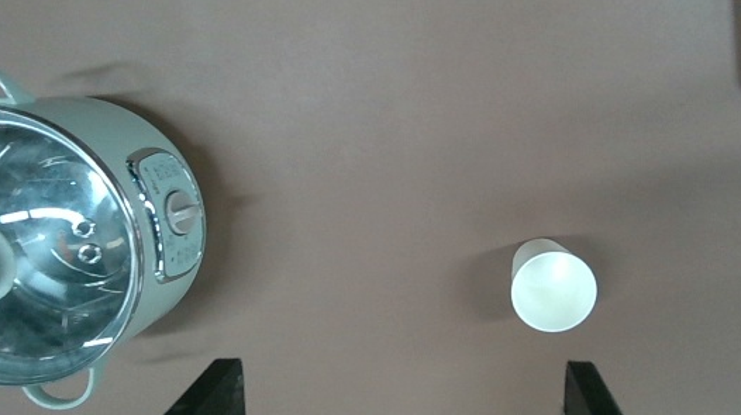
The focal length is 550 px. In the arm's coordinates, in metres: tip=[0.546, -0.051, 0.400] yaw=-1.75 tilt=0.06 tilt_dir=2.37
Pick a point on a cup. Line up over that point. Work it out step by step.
Cup: at (554, 284)
Spot straight below the gripper: (441, 191)
Error right in the image ≈ 0.102 m
Error up in the image ≈ -0.075 m
Image right, in the arm's axes = (cos(yaw), sin(yaw)) = (cos(-1.75), sin(-1.75)) = (-0.178, -0.984)
Image up, in the arm's axes = (-sin(yaw), cos(yaw)) = (0.984, -0.178)
Move = error right × image right + error up × image up = 0.102 × (-0.178, -0.984) + (-0.075) × (0.984, -0.178) = (-0.092, -0.087) m
Goal = tip + move = (0.546, -0.051) + (-0.092, -0.087) = (0.454, -0.138) m
Length of the move = √((-0.092)² + (-0.087)²) = 0.127 m
Lined up before moving (within 0.02 m)? 0.127 ≥ 0.02, so no
